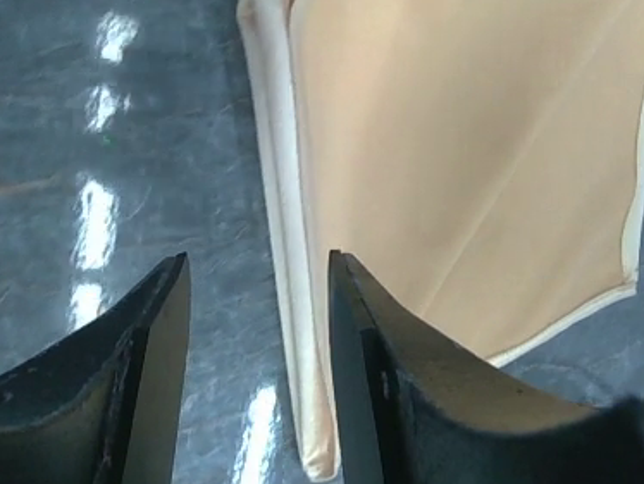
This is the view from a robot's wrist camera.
From the look of it, point (85,452) is 6 cm from the camera.
Point (519,97) sits 32 cm from the camera.
The distance separating point (255,62) and point (126,198) is roughly 7 cm.
From the lens, point (255,62) is about 24 cm away.
The camera is separated from point (484,343) by 39 cm.
From where the picture was taken, point (142,179) is about 24 cm away.
The distance between the lens and point (126,198) is 24 cm.
The segment joining point (519,97) and point (142,179) has a length of 19 cm.
